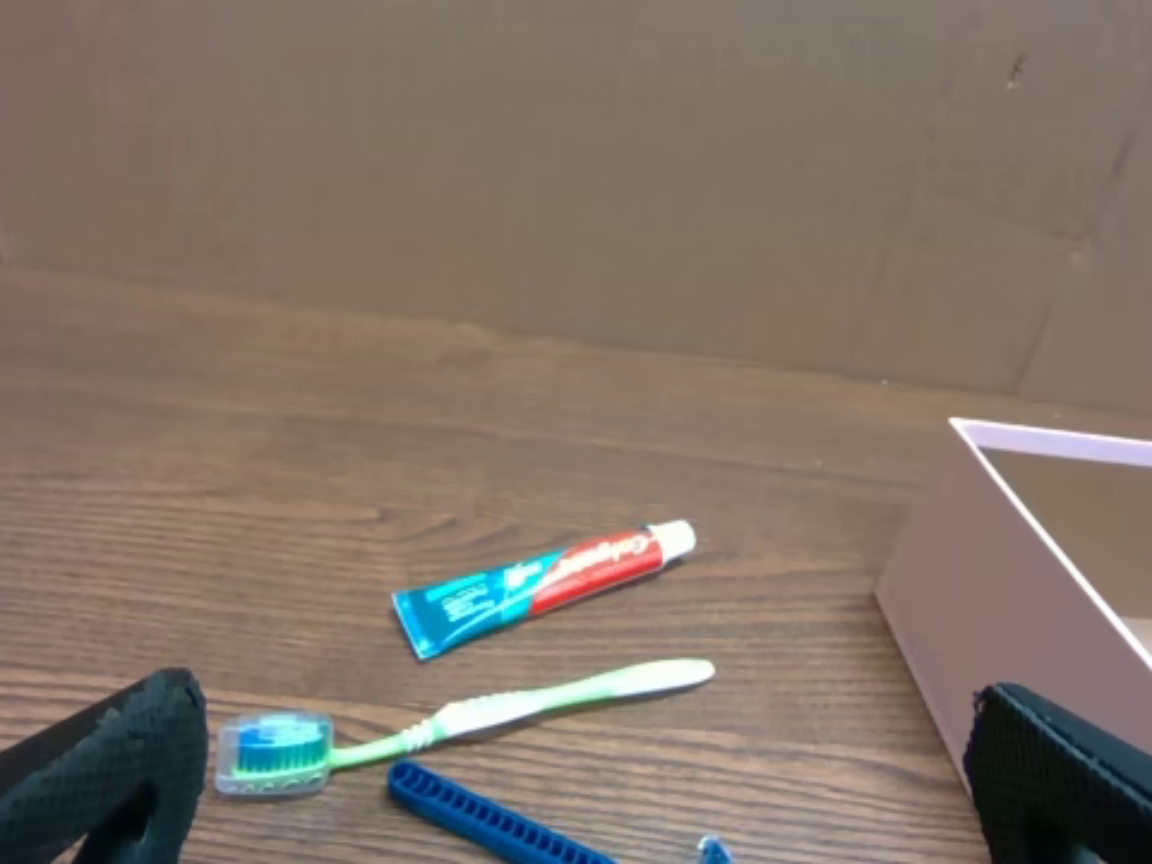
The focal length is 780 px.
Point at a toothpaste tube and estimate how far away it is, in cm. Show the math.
Position in the image: (538, 584)
Endpoints: (404, 628), (689, 550)
Apparent span = √((689 - 404)² + (628 - 550)²) = 295 px
True span ≈ 14.0 cm
Depth = focal length × true span / apparent span = 780 × 14.0 / 295 = 37.0 cm
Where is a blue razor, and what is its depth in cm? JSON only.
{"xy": [507, 824], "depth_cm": 24.8}
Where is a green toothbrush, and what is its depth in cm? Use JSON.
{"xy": [483, 716], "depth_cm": 28.6}
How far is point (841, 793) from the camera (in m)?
0.288
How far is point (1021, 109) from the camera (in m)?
0.533
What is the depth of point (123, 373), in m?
0.476
